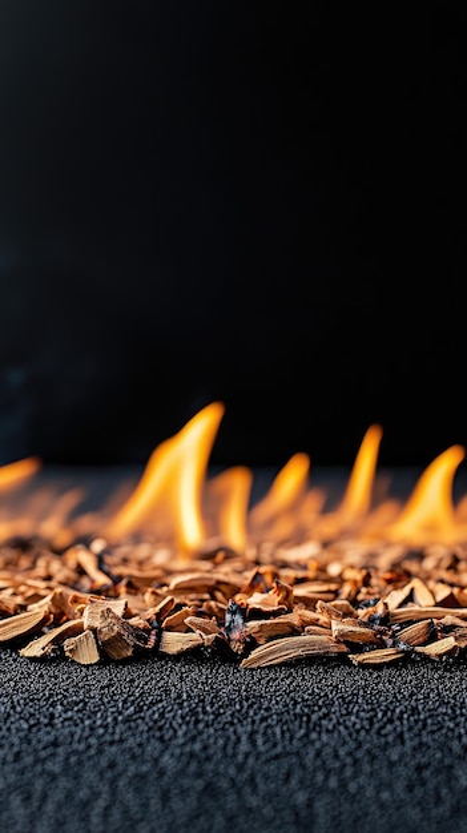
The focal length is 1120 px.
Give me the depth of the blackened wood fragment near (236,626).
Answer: 41.1 centimetres.
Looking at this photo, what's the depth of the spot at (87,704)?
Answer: 35.3 centimetres.
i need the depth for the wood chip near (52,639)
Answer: 40.6 centimetres.
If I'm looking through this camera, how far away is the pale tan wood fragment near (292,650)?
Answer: 39.4 centimetres.
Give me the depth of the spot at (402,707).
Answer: 34.9 centimetres.
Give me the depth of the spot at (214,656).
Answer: 39.6 centimetres.
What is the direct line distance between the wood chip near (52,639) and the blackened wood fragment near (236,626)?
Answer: 6.7 centimetres.
